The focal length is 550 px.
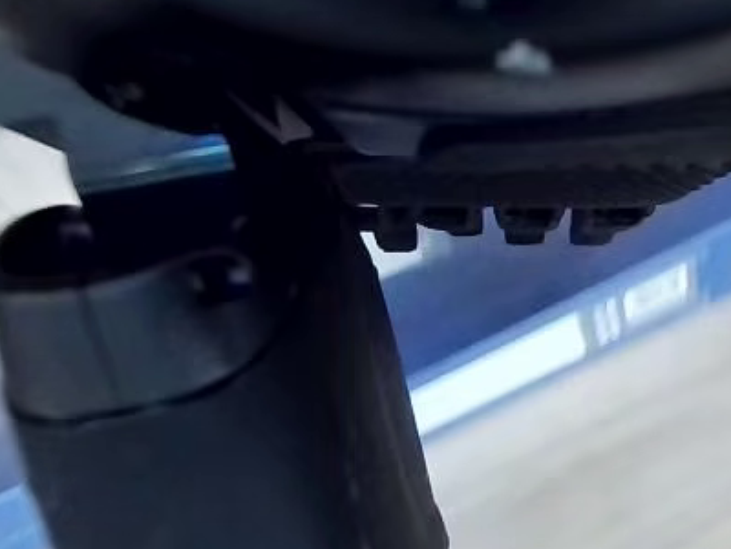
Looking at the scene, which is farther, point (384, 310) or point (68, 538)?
point (384, 310)

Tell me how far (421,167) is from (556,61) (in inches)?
0.82

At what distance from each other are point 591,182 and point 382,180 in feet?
0.08

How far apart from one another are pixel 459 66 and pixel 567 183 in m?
0.03

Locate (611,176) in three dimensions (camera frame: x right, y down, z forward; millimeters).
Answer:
(29, -12, 64)

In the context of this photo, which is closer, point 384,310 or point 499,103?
point 499,103

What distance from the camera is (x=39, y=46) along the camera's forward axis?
5.7cm

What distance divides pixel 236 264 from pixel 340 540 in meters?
0.03

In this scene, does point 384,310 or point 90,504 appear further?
point 384,310

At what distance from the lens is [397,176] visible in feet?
0.22

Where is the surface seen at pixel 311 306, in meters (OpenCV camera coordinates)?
(-0.005, 0.003, 0.055)

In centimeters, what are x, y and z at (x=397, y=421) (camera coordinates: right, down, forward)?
(0.4, 2.0, 7.5)

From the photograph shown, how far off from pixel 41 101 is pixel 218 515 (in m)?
0.04

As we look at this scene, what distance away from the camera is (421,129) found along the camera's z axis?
0.186 feet

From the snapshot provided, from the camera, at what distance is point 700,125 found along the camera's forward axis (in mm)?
52

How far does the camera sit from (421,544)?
2.79 inches

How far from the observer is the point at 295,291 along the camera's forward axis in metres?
0.05

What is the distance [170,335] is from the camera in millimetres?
48

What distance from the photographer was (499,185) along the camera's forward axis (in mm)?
69

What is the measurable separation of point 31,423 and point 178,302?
0.02 metres

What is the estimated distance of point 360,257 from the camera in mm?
73
